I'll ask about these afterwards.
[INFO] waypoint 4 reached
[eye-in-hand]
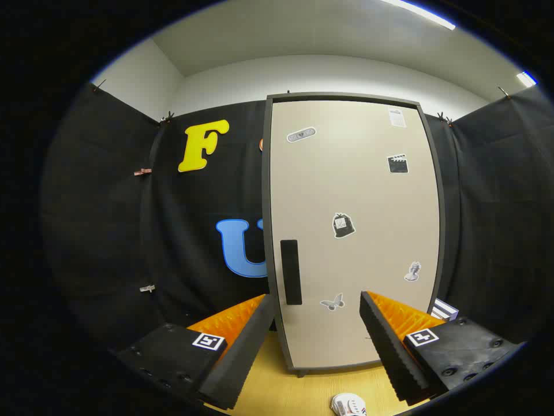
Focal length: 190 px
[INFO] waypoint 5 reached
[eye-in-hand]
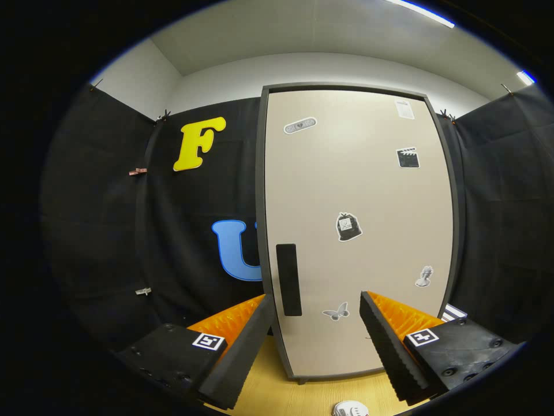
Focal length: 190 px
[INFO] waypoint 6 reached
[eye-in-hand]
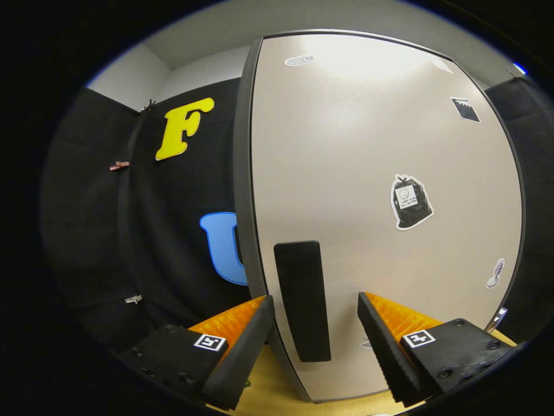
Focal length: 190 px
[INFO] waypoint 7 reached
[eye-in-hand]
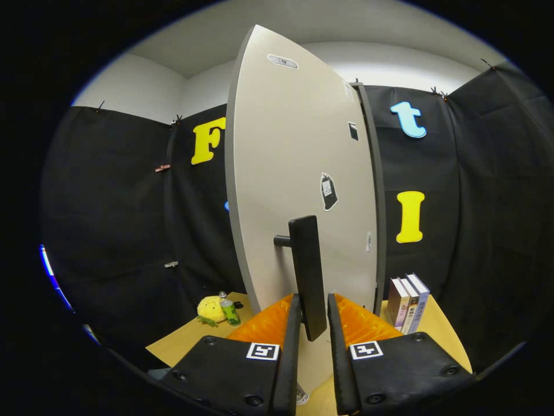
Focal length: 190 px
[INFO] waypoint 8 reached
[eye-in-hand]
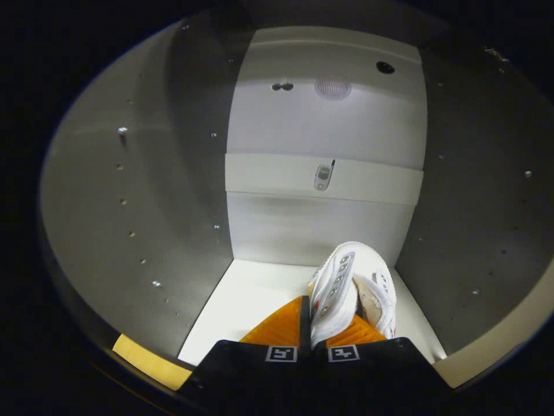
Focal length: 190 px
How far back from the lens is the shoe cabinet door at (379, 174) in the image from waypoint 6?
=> Close to 13.5 cm.
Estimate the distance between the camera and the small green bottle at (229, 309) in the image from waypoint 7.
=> Around 39.1 cm.
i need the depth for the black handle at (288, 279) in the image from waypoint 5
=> Close to 28.6 cm.
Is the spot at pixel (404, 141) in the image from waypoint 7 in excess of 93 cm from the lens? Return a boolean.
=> False
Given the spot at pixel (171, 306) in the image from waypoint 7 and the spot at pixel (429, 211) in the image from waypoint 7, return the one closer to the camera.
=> That would be the spot at pixel (429, 211) in the image from waypoint 7.
